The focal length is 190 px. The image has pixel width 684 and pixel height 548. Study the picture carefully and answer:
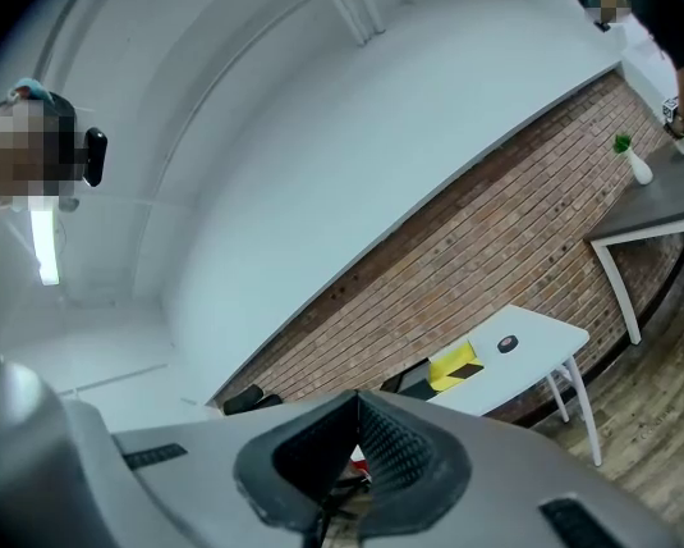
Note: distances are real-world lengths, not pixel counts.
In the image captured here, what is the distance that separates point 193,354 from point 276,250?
5.547 feet

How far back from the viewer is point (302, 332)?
1.26 m

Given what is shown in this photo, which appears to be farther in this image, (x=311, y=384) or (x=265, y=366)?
(x=265, y=366)

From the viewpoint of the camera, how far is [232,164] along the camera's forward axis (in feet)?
4.80

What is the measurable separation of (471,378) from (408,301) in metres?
0.52

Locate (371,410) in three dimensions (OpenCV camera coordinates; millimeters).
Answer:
(14, 70, 84)

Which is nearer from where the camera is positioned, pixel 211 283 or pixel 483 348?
pixel 483 348

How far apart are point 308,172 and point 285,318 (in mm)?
890

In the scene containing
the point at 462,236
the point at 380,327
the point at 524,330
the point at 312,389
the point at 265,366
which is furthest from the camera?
the point at 265,366

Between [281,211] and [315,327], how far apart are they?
758mm

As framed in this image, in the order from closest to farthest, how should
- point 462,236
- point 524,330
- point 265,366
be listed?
point 524,330 < point 462,236 < point 265,366

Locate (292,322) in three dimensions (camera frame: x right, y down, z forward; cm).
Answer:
(-34.8, 32.8, 129.9)

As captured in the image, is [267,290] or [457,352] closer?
[457,352]

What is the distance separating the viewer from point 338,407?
0.08m

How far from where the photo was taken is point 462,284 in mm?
842

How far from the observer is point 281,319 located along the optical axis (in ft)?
3.82

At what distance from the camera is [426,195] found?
0.81 metres

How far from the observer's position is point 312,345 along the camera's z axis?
1.22m

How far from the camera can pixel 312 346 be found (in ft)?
4.01

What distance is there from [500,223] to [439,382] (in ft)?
2.64

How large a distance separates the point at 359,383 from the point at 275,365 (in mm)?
699

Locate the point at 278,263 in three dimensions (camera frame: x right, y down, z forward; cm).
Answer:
(-39.7, -7.0, 118.4)

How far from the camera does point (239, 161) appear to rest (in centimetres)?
141.7
